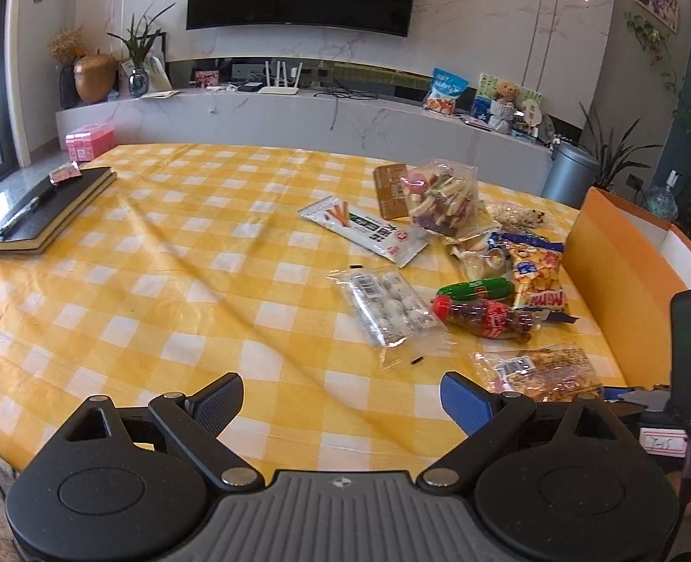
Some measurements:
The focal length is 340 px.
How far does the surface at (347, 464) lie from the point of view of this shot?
It's roughly 18.1 cm from the lens.
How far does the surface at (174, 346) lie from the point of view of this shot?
It's roughly 23.3 cm from the lens.
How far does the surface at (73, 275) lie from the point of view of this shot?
It's roughly 27.5 cm from the lens.
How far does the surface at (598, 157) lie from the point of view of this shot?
It's roughly 156.7 cm from the lens.
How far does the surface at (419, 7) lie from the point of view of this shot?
It's roughly 132.6 cm from the lens.
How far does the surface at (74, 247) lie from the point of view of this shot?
It's roughly 30.8 cm from the lens.
